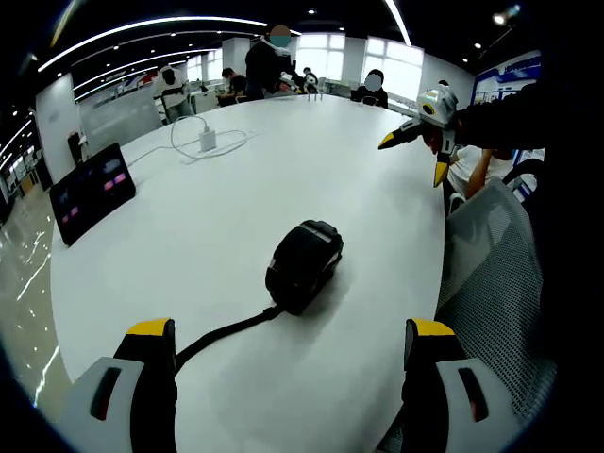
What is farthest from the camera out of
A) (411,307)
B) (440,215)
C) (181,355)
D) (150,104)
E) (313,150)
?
(150,104)

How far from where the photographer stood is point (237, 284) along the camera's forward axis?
0.23 meters

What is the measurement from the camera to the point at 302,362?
0.547 ft

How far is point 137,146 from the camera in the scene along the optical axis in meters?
0.59

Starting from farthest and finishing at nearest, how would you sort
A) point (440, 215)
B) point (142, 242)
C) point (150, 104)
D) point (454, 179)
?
point (454, 179) → point (150, 104) → point (440, 215) → point (142, 242)

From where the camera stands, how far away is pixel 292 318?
20.1 centimetres

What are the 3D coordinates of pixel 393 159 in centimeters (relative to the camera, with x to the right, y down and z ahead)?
(29.9, -22.5, 54.6)

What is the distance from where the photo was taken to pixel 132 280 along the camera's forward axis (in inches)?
8.01

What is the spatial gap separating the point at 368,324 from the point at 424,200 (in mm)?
338

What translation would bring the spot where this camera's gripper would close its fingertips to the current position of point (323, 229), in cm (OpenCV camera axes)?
(2.0, -6.0, 6.8)

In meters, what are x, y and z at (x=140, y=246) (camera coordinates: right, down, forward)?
(-0.252, 0.025, 0.247)

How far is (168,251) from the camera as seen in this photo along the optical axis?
0.25m

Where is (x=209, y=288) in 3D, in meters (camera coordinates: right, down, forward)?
(-0.107, 0.069, 0.217)

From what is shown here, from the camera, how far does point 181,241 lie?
265 millimetres

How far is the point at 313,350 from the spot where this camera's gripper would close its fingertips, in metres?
0.09

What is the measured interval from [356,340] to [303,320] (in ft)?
0.20

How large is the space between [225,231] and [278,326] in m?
0.16

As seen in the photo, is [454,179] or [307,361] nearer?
[307,361]

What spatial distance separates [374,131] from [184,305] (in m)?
0.91

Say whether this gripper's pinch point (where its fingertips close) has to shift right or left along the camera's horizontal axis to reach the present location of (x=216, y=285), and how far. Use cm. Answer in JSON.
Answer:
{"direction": "left", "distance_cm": 10.1}

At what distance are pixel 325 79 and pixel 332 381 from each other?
574.4 cm

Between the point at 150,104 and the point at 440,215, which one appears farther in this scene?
the point at 150,104

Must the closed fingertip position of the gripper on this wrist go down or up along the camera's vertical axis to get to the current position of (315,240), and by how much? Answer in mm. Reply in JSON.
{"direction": "up", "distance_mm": 51}

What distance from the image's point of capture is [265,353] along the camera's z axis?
0.17 meters

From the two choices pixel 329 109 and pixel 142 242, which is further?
pixel 329 109

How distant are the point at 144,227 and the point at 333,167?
1.389ft

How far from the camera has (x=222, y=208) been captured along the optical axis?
12.73 inches
